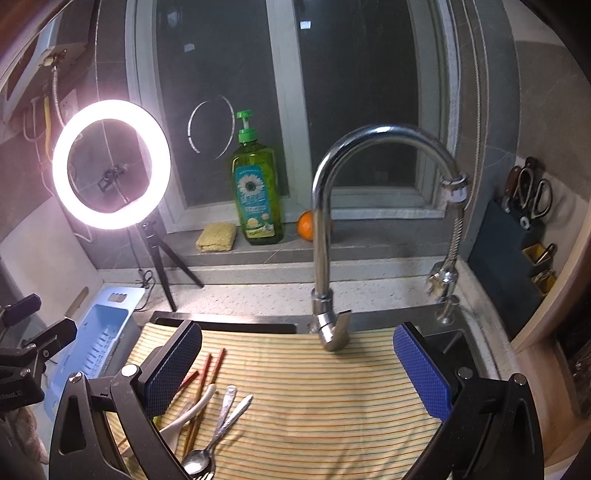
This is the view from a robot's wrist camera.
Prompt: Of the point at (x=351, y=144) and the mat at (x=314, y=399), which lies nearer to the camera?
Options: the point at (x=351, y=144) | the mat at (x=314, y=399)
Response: the point at (x=351, y=144)

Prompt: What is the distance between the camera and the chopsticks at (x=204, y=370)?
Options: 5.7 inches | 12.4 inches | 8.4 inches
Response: 12.4 inches

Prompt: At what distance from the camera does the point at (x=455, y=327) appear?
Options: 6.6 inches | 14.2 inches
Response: 14.2 inches

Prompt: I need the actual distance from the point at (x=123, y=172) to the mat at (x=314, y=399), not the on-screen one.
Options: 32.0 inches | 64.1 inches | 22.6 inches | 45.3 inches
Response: 22.6 inches

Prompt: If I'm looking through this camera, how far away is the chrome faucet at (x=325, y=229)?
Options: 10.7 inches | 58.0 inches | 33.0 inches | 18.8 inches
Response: 10.7 inches

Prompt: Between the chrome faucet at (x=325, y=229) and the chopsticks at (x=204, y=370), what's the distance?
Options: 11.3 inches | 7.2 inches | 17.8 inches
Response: 11.3 inches

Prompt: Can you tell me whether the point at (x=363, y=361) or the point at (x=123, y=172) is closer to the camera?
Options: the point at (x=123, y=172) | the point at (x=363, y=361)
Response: the point at (x=363, y=361)

